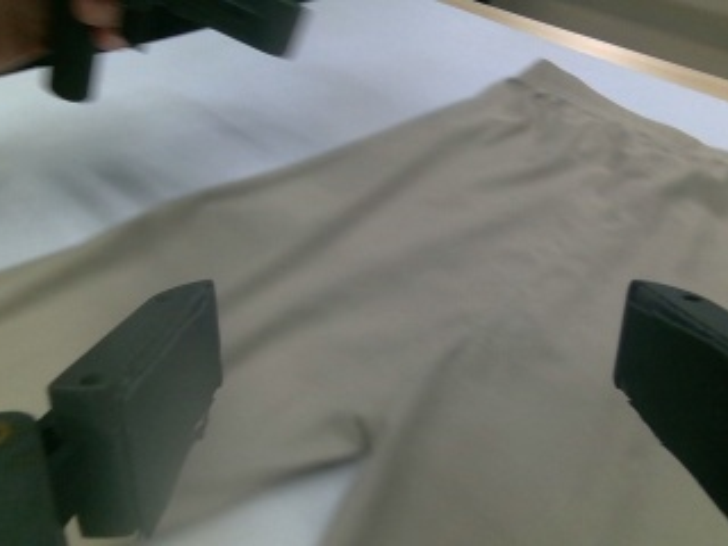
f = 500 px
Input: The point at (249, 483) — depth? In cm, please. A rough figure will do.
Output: The camera is 17 cm from the point at (249, 483).
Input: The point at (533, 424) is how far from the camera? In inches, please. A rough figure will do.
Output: The point at (533, 424) sits about 7 in away.
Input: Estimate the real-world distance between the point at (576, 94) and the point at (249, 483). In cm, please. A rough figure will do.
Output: Around 32 cm, point to point.
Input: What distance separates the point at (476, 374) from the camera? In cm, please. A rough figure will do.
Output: Maybe 19 cm.
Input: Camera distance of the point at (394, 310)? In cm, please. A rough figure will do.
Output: Roughly 22 cm from the viewpoint.
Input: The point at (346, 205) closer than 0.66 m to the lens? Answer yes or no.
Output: Yes.
